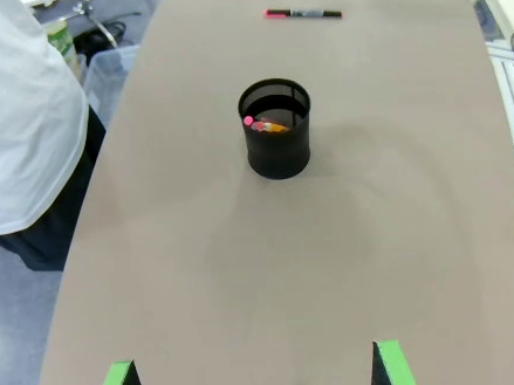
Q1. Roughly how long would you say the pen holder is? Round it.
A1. 12 cm

